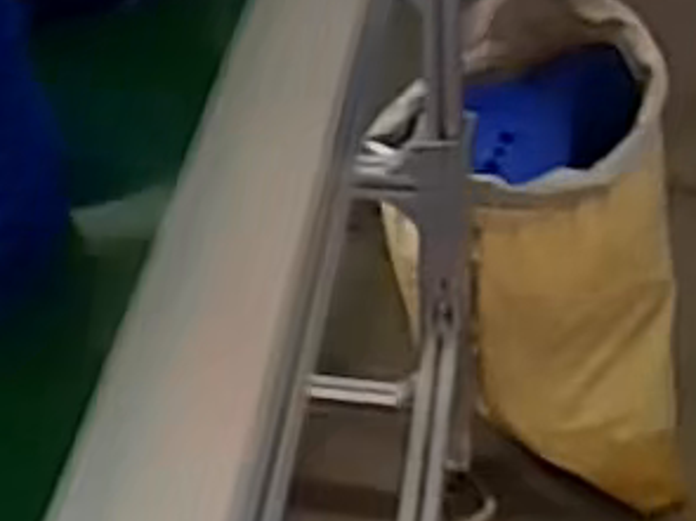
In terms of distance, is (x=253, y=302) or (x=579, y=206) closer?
(x=253, y=302)

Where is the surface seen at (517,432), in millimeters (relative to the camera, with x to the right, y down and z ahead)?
(220, 225, 1880)

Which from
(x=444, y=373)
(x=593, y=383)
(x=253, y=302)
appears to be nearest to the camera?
(x=253, y=302)

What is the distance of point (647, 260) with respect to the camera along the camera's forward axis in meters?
1.734

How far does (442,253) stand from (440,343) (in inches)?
4.20

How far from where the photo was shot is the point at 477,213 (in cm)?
174.9

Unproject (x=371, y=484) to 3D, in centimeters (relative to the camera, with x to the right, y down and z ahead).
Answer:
(3.0, 29.8, 188.7)

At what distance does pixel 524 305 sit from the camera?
1.814 meters

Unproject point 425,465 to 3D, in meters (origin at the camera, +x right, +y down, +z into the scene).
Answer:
(0.081, 0.217, 1.511)

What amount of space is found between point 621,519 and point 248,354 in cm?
151.1

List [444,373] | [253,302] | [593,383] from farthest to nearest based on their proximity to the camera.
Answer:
[593,383], [444,373], [253,302]

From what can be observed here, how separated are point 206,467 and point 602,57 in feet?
4.540

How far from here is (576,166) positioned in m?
1.669

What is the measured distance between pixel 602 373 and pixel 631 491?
0.523 feet

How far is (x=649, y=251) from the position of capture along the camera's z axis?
172.8 cm

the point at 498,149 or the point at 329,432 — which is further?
the point at 329,432

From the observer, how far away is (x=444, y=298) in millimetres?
1672

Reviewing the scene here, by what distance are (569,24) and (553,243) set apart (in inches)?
10.95

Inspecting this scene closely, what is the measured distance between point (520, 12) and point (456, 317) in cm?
40.2

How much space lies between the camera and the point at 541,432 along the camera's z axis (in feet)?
6.050

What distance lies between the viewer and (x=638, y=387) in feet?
6.149

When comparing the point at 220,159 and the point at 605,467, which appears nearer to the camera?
the point at 220,159

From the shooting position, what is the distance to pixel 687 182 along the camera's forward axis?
256.4 centimetres
